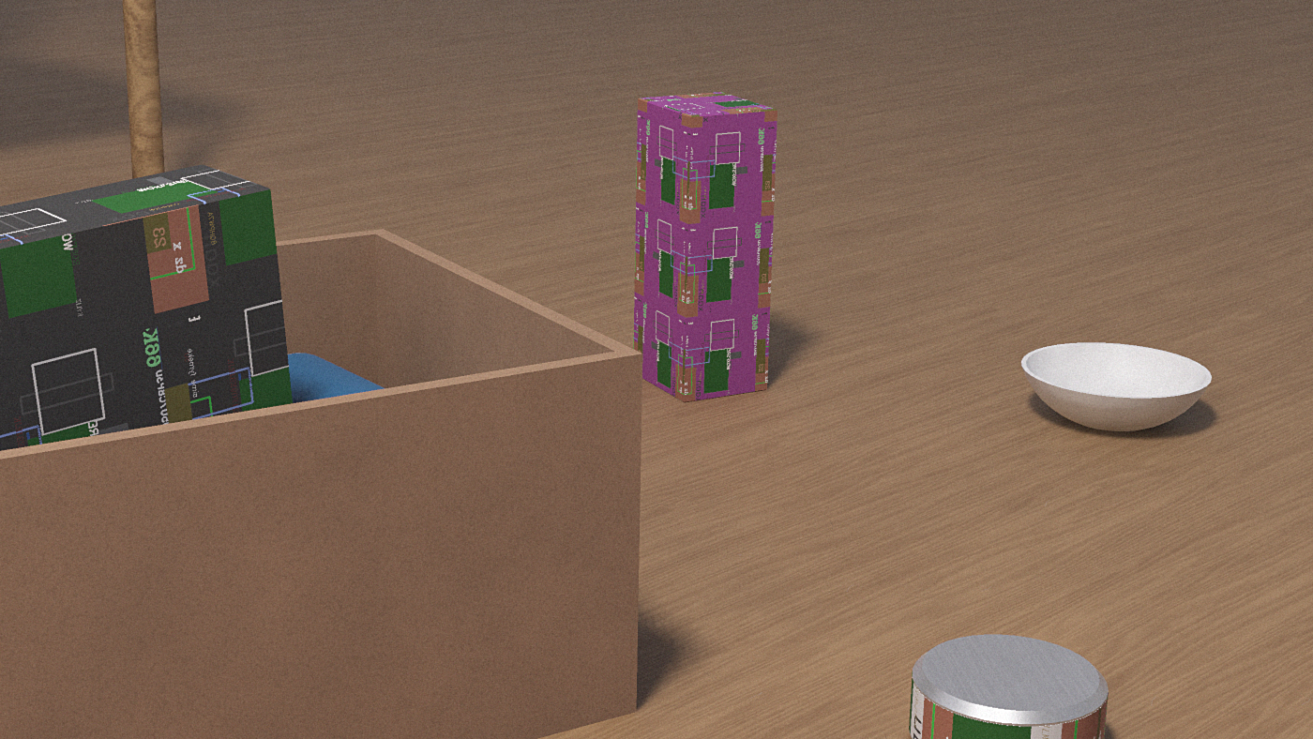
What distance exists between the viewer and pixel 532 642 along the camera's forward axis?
89.7cm

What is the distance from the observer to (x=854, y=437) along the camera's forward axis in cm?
130.9

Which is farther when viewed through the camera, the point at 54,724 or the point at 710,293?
the point at 710,293

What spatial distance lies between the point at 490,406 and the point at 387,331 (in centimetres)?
25.0

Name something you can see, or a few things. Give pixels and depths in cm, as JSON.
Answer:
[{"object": "box", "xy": [704, 243], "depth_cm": 134.3}, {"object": "can", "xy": [1005, 691], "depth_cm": 88.7}]

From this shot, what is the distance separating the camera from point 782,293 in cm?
164.1

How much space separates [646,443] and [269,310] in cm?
40.7

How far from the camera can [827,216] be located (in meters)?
1.904

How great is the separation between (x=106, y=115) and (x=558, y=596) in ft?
5.160

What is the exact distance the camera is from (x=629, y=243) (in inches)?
70.44

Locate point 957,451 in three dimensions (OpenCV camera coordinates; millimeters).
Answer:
(187, 51, 1287)

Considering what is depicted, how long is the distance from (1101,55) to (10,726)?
2356 millimetres

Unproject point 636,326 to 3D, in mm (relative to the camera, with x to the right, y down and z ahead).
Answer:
(-14, -29, 1415)

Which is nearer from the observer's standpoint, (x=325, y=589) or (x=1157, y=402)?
(x=325, y=589)

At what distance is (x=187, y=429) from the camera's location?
0.783 meters

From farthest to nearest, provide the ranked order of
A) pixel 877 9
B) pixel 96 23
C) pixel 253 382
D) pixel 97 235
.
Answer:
1. pixel 877 9
2. pixel 96 23
3. pixel 253 382
4. pixel 97 235

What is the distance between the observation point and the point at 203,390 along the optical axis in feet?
3.002

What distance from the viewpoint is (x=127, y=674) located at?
31.36 inches
